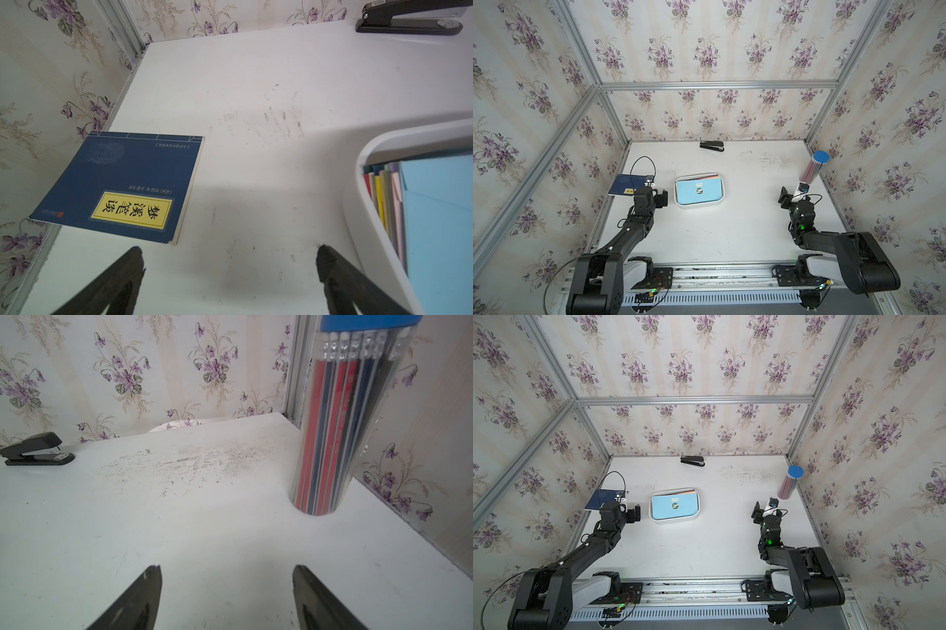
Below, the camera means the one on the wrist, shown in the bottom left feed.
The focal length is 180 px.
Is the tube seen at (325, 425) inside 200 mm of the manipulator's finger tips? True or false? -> true
